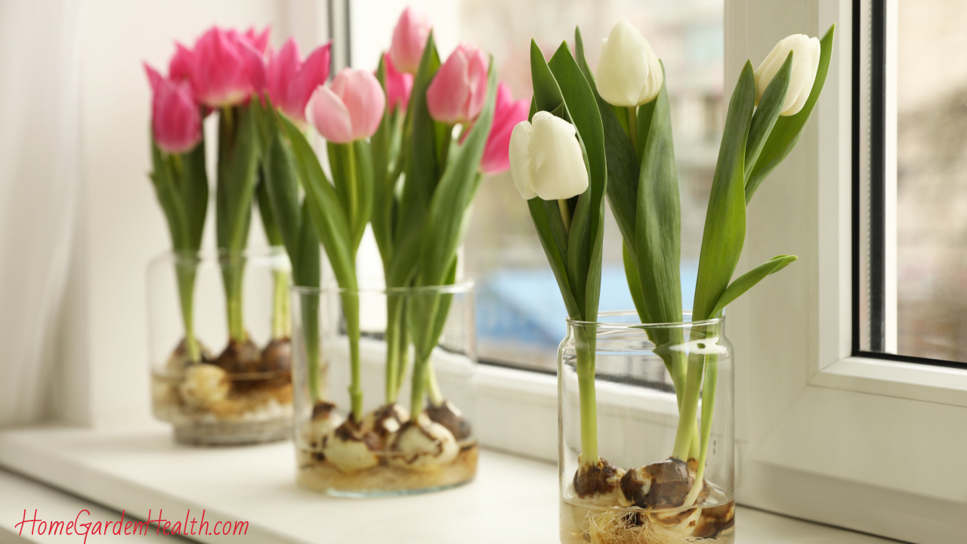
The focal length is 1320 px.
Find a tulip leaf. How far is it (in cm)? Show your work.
Pixel: (596, 177)
Opposite edges: (565, 41), (594, 319)
Apparent size = √((594 − 565)² + (319 − 41)²) = 280 px
Actual size ≈ 17.1 cm
Depth = focal length × actual size ÷ apparent size = 1320 × 17.1 ÷ 280 = 80.6 cm
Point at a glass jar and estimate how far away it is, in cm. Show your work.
Pixel: (383, 389)
Opposite edges: (377, 494), (394, 289)
Apparent size = √((394 − 377)² + (494 − 289)²) = 206 px
Actual size ≈ 16.2 cm
Depth = focal length × actual size ÷ apparent size = 1320 × 16.2 ÷ 206 = 103.8 cm
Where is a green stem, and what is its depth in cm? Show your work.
Pixel: (706, 423)
Opposite edges: (690, 505), (714, 355)
Apparent size = √((714 − 690)² + (505 − 355)²) = 152 px
Actual size ≈ 9.4 cm
Depth = focal length × actual size ÷ apparent size = 1320 × 9.4 ÷ 152 = 81.6 cm
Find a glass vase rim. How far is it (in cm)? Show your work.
Pixel: (384, 290)
Opposite edges: (293, 289), (473, 289)
Apparent size = 473 − 293 = 180 px
Actual size ≈ 14.5 cm
Depth = focal length × actual size ÷ apparent size = 1320 × 14.5 ÷ 180 = 106.3 cm
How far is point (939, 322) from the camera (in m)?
0.893
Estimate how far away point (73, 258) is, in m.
1.329
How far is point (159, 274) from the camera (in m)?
1.263
